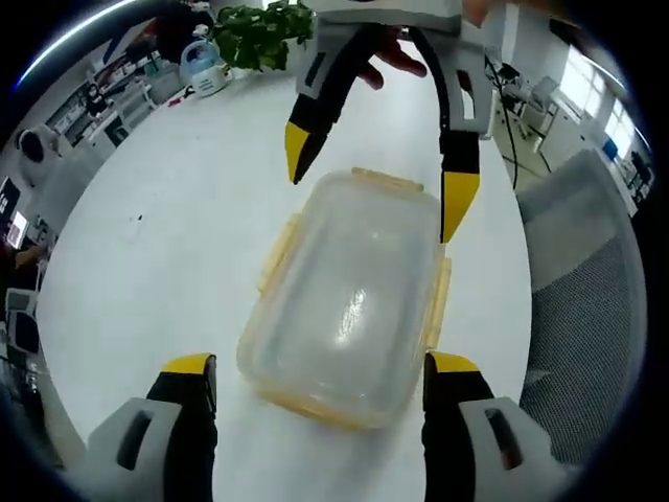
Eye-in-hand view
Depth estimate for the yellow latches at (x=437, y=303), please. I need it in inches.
7.6 in.
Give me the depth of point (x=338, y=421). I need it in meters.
0.150 m.
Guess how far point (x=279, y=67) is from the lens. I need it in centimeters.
46.8 cm.
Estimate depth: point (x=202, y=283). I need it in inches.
8.6 in.
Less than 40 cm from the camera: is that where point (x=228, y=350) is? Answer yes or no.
Yes.
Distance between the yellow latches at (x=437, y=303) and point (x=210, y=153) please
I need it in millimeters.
420 mm.
